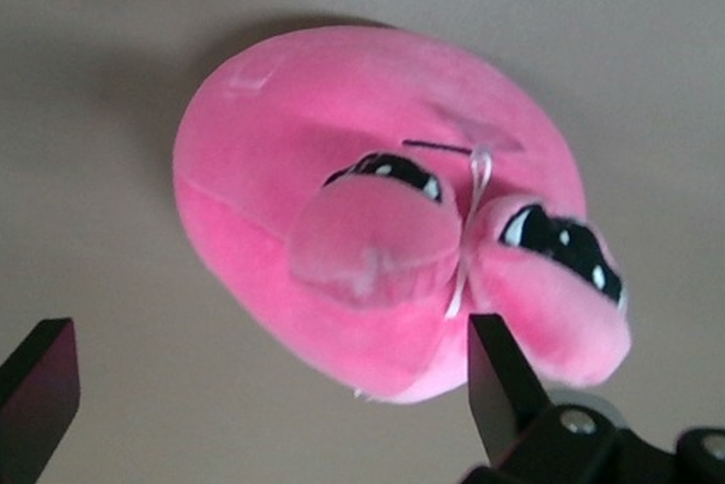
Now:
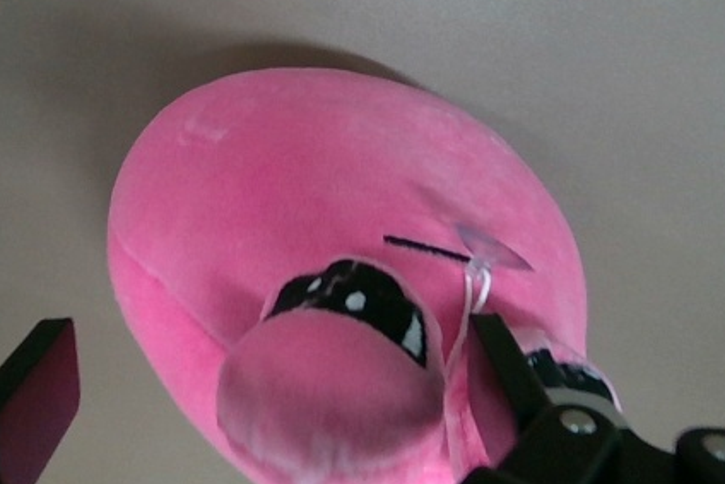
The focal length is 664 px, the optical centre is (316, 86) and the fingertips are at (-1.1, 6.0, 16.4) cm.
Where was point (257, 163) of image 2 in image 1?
[293, 99]
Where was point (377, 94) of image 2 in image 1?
[383, 39]
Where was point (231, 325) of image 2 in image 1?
[289, 224]
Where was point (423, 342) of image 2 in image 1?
[438, 191]
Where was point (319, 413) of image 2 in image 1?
[365, 235]
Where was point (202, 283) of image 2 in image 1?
[261, 196]
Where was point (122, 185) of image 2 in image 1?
[182, 139]
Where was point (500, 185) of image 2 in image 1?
[494, 98]
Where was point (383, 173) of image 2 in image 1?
[396, 94]
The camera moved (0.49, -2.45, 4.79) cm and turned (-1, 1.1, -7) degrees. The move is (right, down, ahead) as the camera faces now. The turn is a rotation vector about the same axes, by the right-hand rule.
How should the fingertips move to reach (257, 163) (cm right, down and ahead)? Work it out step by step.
Match in image 1: (293, 99)
Lens distortion: small
Without the rotation = (293, 99) rotated by (1, -1.1, 7) degrees = (280, 84)
Parallax in y = 84 - 163 = -79 px
Pixels from centre = 84 - 86 = -2 px
Depth = (focal length · move down - pixels from centre · move ahead) / parallax = (664 · (-2.45) - (-2) · 4.79) / (-79) = (-1626.8 - (-9.58)) / (-79) = -1617.22 / (-79) = 20.5 cm
Right of the camera = (x - centre x) · depth / focal length = (257 - 316) · 20.5 / 664 = -1.8 cm
Down from the camera = (y - centre y) · depth / focal length = (163 - 86) · 20.5 / 664 = 2.4 cm
Offset = (right, down, depth) - fingertips = (-1.8, 2.4, 20.5) - (-1.1, 6.0, 16.4) = (-0.7, -3.6, 4.1) cm
Would closing now pinch that exact spot? no
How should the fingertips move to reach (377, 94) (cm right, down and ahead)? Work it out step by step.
Match in image 1: (383, 39)
Lens distortion: small
Without the rotation = (383, 39) rotated by (1, -1.1, 7) degrees = (376, 35)
Parallax in y = 35 - 94 = -59 px
Pixels from centre = 35 - 86 = -51 px
Depth = (focal length · move down - pixels from centre · move ahead) / parallax = (664 · (-2.45) - (-51) · 4.79) / (-59) = (-1626.8 - (-244.29)) / (-59) = -1382.51 / (-59) = 23.4 cm
Right of the camera = (x - centre x) · depth / focal length = (377 - 316) · 23.4 / 664 = 2.1 cm
Down from the camera = (y - centre y) · depth / focal length = (94 - 86) · 23.4 / 664 = 0.3 cm
Offset = (right, down, depth) - fingertips = (2.1, 0.3, 23.4) - (-1.1, 6.0, 16.4) = (3.2, -5.7, 7.0) cm
Would closing now pinch that exact spot? no
